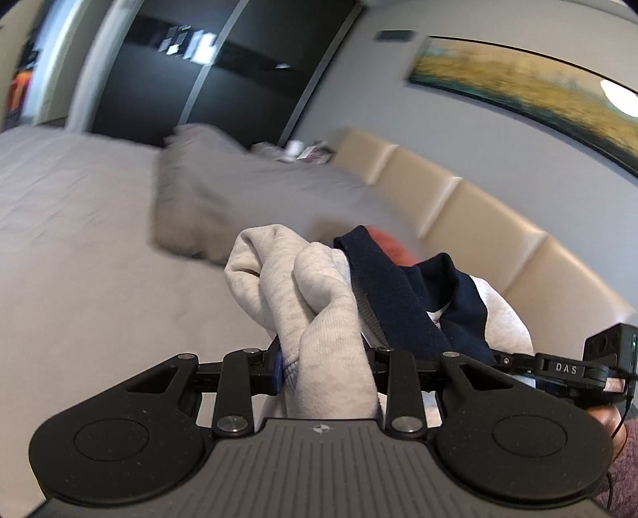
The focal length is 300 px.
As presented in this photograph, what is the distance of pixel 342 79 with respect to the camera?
2.011 metres

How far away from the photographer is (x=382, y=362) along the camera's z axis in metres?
0.103

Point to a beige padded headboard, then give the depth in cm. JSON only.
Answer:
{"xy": [478, 222], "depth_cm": 105.7}

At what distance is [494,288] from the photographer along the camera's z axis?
0.983m

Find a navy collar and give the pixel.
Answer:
(402, 287)

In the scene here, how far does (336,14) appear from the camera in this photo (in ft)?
6.013

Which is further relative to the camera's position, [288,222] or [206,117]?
[206,117]

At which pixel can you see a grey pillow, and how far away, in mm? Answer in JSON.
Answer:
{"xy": [207, 191], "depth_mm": 762}

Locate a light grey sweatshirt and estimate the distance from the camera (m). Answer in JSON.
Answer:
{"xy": [314, 294], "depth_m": 0.130}

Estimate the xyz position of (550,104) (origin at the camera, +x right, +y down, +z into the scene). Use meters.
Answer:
(0.974, -0.691, 0.841)

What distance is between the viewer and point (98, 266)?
1.533ft

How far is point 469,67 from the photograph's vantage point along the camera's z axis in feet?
3.799

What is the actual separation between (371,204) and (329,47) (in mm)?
1872

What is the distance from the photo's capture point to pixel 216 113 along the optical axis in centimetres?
198.4

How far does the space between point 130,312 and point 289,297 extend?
0.440 m

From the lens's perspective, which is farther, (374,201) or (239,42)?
(239,42)

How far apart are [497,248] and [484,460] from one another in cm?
114.3

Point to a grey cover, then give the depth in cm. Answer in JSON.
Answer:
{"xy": [79, 238], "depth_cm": 48.9}

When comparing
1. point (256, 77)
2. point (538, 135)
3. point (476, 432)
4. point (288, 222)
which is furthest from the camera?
point (256, 77)

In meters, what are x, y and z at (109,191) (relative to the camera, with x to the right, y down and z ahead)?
(-0.639, -0.223, 0.703)

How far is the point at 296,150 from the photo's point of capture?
6.668 feet

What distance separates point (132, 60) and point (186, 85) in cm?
49.7
